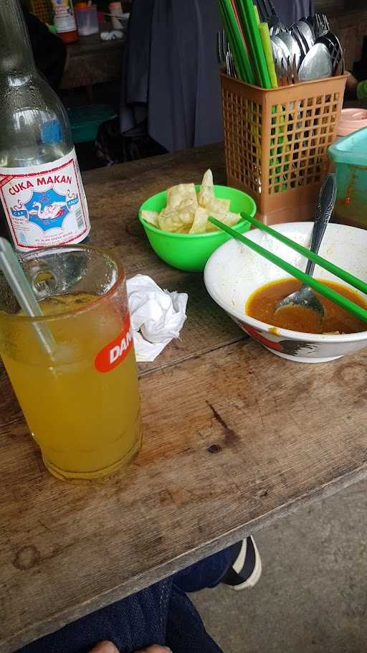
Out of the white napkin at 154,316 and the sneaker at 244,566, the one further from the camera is the sneaker.
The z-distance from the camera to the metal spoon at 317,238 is 70.2 cm.
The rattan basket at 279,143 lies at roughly 77.5 cm from the camera.
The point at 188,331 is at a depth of 69.2 cm.
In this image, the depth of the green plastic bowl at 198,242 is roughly 71.8 cm.
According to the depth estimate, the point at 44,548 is 53.3 cm from the camera.
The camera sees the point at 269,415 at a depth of 60.7 cm.
